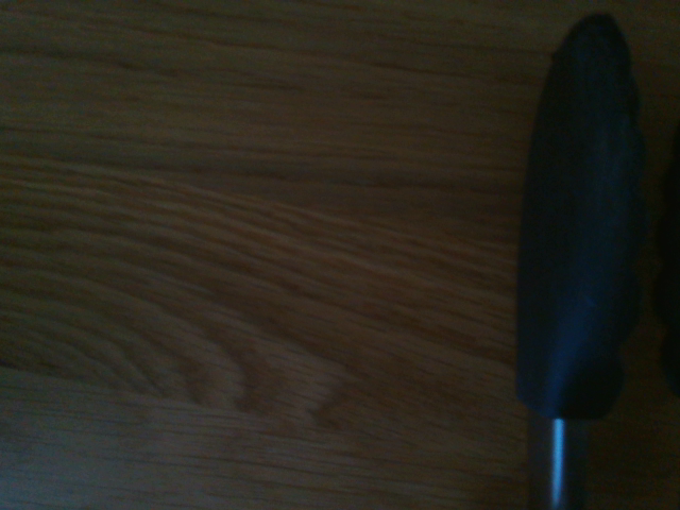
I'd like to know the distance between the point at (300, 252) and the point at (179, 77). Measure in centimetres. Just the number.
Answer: 5.1
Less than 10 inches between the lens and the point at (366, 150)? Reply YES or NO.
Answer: YES
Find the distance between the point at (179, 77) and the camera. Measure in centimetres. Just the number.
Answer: 15.4
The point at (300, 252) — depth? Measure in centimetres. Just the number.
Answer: 15.2
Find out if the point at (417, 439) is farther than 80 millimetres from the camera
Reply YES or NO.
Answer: YES
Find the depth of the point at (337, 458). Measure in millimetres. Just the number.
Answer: 150
